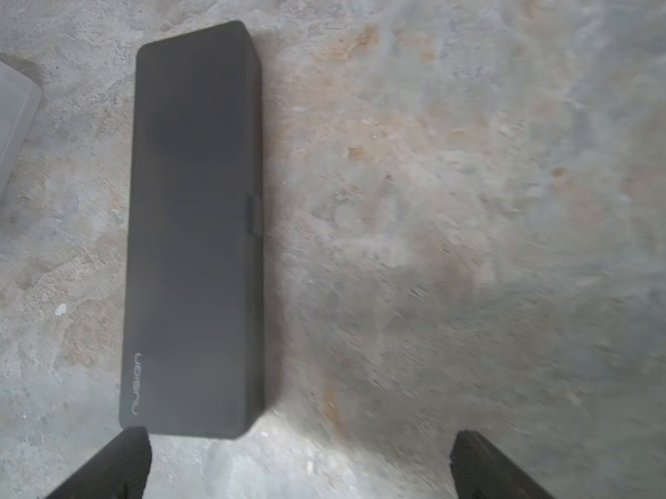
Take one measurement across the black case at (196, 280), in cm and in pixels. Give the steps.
Actual size ≈ 19.7 cm
Edges: (190, 435), (208, 28)
Size in pixels = √((208 - 190)² + (435 - 28)²) = 407 px
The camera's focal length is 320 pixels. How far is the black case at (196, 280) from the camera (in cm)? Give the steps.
Distance = focal length · actual size / size in pixels = 320 · 19.7 / 407 = 15.5 cm
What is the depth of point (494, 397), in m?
0.142
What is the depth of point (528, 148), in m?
0.152
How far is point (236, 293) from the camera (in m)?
0.153
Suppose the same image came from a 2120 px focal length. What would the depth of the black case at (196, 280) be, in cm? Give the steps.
Distance = focal length · actual size / size in pixels = 2120 · 19.7 / 407 = 102.6 cm
